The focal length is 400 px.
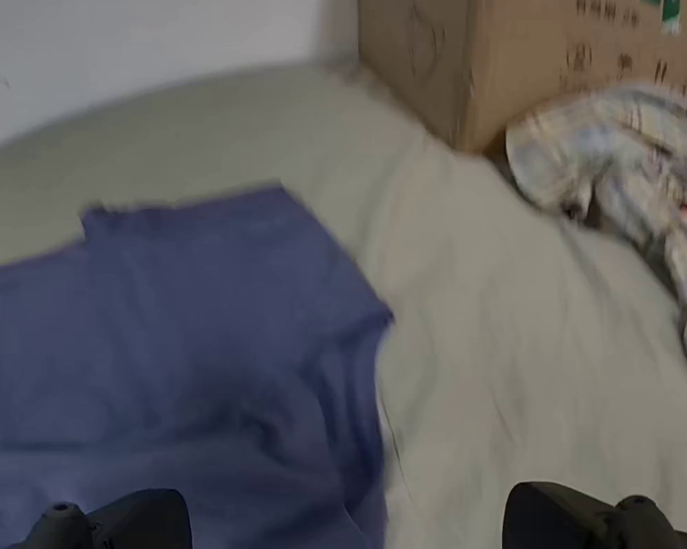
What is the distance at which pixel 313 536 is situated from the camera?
0.166 metres

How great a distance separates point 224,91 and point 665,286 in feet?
2.486

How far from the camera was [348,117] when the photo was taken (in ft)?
1.784

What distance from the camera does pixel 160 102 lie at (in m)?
0.708

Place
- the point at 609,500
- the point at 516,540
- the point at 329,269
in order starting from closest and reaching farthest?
1. the point at 516,540
2. the point at 609,500
3. the point at 329,269

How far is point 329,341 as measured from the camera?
9.99 inches

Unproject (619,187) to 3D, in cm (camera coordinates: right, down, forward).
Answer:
(24.6, -8.3, 29.4)

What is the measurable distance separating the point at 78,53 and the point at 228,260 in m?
0.878

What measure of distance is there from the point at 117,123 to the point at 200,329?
605 mm

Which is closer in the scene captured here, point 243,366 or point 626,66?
point 243,366

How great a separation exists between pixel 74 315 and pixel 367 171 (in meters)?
0.320

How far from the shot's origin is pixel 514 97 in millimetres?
411

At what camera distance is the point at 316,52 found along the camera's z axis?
0.886 m

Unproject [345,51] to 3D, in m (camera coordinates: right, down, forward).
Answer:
(0.002, -0.559, 0.896)

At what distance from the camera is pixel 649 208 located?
0.943 ft

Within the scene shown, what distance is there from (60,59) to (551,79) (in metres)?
1.038

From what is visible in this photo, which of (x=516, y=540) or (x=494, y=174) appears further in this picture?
(x=494, y=174)

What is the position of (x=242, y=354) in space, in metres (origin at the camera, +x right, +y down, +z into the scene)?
(-0.066, 0.052, 0.248)

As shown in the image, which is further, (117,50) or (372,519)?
(117,50)

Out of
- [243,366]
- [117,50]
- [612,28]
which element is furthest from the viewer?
[117,50]

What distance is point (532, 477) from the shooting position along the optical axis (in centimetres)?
18.1

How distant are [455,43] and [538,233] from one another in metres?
0.250

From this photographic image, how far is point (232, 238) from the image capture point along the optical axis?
1.069 feet
